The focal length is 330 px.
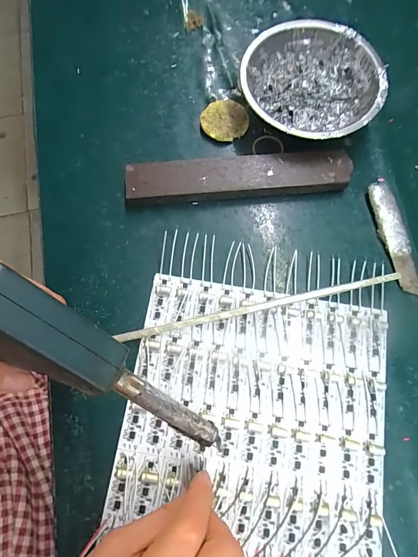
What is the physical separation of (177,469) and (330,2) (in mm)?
476

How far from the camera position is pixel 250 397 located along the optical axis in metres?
0.257

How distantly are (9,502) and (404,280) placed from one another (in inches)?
15.07

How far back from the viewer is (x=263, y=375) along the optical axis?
0.260 m

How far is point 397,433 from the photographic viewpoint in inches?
9.87

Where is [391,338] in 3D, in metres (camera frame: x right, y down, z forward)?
(0.150, 0.049, 0.270)

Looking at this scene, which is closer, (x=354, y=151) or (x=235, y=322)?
(x=235, y=322)

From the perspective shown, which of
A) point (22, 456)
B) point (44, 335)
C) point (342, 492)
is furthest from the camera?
point (22, 456)

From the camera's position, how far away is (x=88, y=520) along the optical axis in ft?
0.769

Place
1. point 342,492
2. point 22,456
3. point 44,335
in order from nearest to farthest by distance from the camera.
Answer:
point 44,335
point 342,492
point 22,456

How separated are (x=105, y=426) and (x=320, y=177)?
270 millimetres

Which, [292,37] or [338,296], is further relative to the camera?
[292,37]

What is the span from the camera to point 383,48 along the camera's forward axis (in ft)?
1.122

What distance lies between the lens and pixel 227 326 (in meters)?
0.271

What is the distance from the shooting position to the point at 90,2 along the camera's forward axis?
0.574 m

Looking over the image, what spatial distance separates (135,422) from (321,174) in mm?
256

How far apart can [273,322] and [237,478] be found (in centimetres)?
11.9

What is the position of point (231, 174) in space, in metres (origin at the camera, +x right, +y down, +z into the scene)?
(0.019, -0.092, 0.290)

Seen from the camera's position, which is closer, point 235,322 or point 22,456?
point 235,322

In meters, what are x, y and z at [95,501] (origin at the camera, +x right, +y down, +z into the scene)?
(-0.082, 0.161, 0.238)

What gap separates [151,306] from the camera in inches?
10.81

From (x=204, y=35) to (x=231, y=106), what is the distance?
9.1 cm

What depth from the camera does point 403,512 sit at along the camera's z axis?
0.238 meters
